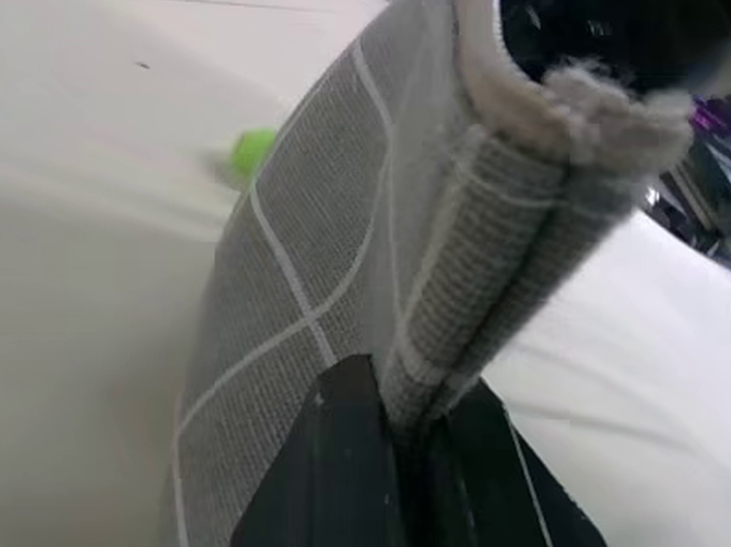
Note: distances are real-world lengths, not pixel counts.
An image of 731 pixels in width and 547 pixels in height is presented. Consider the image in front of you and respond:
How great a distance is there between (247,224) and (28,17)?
17.5 cm

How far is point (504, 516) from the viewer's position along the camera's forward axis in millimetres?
62

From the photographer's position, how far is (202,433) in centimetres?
12.6

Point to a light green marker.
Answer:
[250,152]

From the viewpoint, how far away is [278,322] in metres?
0.124

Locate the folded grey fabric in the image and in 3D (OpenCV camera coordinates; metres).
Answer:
(334, 239), at (-0.006, -0.006, 0.122)

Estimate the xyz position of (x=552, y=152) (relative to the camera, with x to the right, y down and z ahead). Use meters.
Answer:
(0.014, -0.009, 0.058)

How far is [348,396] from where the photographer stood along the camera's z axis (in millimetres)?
72

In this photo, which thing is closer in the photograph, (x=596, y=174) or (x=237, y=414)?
(x=596, y=174)

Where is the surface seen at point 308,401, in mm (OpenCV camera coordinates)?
(-6, 13, 74)

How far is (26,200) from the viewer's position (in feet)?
0.620

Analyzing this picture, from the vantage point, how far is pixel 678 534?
0.257 metres

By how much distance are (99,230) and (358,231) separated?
4.16 inches

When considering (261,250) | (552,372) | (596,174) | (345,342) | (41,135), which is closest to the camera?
(596,174)

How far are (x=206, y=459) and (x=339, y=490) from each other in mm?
65

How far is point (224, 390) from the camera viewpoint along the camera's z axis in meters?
0.125

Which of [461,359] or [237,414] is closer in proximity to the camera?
[461,359]

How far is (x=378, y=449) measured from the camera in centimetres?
6.6
